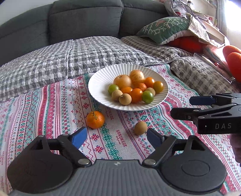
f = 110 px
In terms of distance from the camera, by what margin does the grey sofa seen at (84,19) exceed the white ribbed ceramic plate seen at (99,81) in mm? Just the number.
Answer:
318
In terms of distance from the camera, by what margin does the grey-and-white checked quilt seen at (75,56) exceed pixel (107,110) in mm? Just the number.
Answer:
131
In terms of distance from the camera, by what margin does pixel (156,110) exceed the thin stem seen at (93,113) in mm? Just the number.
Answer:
36
